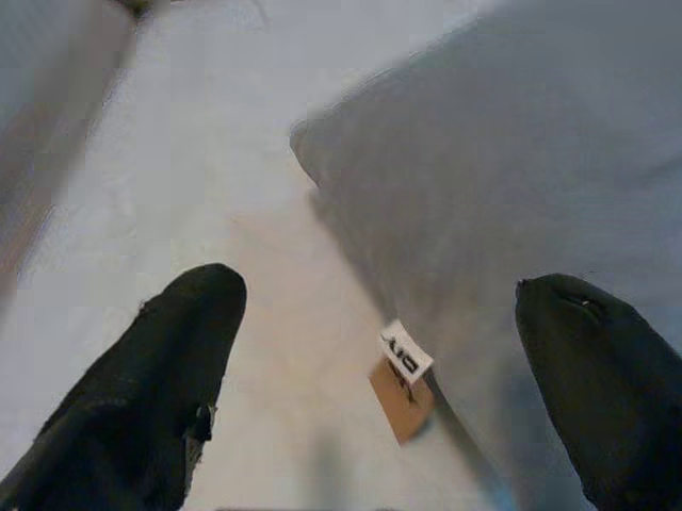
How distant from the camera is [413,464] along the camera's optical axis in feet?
0.694

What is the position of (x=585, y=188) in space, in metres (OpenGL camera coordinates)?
(0.080, 0.023, -0.144)

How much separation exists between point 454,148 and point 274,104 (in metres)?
0.343

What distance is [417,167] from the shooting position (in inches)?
7.61

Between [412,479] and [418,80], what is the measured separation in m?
0.196

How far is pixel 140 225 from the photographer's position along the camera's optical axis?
15.32 inches

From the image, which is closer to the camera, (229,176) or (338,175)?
(338,175)

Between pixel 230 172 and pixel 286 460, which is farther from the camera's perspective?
pixel 230 172

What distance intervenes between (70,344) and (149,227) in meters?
0.117

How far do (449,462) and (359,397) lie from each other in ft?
0.186

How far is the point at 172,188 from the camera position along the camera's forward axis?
415 millimetres

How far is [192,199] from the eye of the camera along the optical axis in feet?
1.298

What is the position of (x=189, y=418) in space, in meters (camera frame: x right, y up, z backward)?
(-0.026, -0.027, -0.071)

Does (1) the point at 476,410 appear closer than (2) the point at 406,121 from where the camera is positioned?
Yes

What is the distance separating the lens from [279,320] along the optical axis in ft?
0.932

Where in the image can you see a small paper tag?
(405, 372)

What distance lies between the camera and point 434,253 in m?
0.176

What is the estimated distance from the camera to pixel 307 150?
27.0cm
